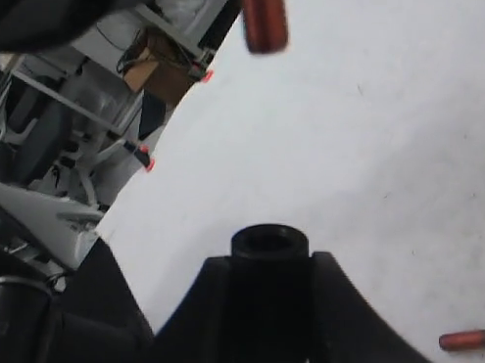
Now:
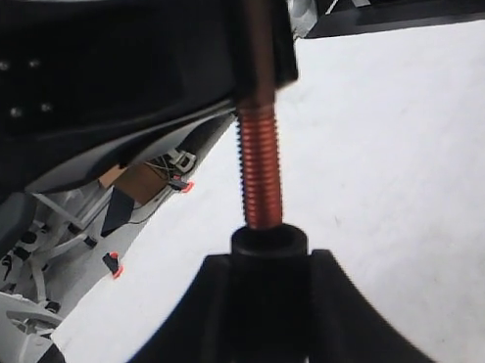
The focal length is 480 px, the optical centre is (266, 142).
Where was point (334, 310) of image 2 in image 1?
on the gripper
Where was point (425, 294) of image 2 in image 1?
[454, 152]
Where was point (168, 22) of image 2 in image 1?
out of view
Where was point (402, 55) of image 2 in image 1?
out of view
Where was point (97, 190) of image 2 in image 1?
[128, 96]
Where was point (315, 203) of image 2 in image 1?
[335, 75]
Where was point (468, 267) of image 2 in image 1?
out of view
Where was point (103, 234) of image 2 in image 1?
[140, 138]
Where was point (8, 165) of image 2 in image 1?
moved
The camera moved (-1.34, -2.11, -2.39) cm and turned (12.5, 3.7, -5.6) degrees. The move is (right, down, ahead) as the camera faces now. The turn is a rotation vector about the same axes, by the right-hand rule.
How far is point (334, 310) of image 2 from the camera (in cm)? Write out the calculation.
In image 1: it moves with the camera, so can't triangulate
Estimated depth ≈ 8.9 cm
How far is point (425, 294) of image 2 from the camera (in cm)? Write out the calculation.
In image 1: (454, 152)
Lens distortion: small
Corrected for the turn = (454, 152) rotated by (-12.5, -3.7, 5.6) degrees = (417, 275)
Parallax in y = 275 - 294 = -19 px
Pixels from centre = 275 - 142 = 133 px
Depth = (focal length · move down - pixels from centre · move ahead) / parallax = (480 · (-2.11) - 133 · (-2.39)) / (-19) = (-1012.8 - (-317.87)) / (-19) = -694.93 / (-19) = 36.6 cm
